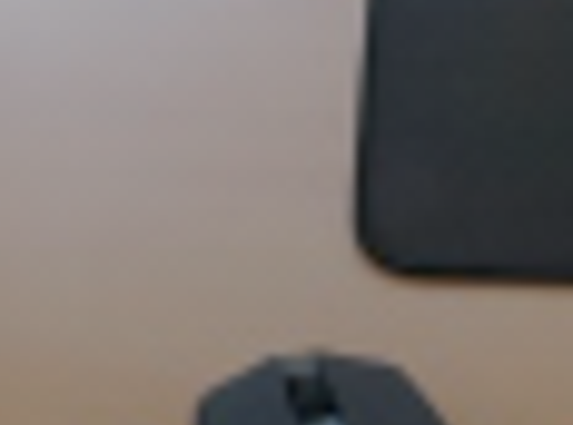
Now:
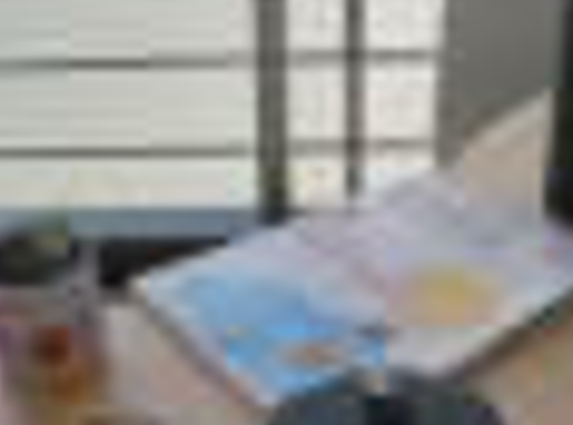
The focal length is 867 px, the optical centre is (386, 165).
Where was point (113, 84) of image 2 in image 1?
out of view
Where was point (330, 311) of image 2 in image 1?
out of view
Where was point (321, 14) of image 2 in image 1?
out of view
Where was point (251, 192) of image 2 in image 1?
out of view
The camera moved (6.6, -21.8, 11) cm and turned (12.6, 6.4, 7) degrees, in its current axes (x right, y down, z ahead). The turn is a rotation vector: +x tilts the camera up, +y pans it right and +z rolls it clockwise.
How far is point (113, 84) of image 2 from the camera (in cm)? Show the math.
In image 1: out of view, so can't triangulate
Depth by eye ~ 183.5 cm
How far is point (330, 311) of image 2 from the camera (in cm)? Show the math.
In image 1: out of view, so can't triangulate
Depth by eye ~ 55.6 cm
